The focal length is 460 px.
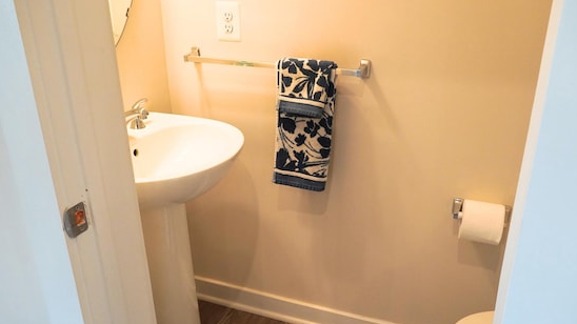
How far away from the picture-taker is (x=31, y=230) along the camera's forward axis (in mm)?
837

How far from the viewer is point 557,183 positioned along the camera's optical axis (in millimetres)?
565

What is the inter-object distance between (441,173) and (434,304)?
56 cm

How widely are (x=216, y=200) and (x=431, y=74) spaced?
1.03 m

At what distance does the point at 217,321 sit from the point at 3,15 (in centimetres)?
167

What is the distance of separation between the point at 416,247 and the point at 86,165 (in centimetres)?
127

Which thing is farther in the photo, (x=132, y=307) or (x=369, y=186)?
(x=369, y=186)

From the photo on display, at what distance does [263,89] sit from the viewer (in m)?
1.72

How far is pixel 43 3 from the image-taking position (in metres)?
0.71

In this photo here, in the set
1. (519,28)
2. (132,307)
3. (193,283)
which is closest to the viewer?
(132,307)

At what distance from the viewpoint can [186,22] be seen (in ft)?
5.69

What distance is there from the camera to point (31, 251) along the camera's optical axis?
89cm

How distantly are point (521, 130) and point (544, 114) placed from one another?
1009 millimetres

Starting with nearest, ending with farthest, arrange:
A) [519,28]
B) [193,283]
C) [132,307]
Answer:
[132,307]
[519,28]
[193,283]

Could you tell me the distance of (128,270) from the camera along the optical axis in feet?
3.24

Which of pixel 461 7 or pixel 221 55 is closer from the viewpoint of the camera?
pixel 461 7

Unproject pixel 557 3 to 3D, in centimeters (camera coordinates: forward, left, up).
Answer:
(53, -32, 19)

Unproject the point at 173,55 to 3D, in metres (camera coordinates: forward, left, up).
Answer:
(1.81, 0.45, 0.42)

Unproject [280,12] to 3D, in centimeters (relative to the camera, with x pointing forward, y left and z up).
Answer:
(160, 3, 52)

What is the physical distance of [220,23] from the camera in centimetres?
169

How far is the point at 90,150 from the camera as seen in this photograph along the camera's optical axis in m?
0.83

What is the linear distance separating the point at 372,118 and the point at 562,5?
3.61 ft

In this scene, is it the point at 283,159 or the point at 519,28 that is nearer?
the point at 519,28
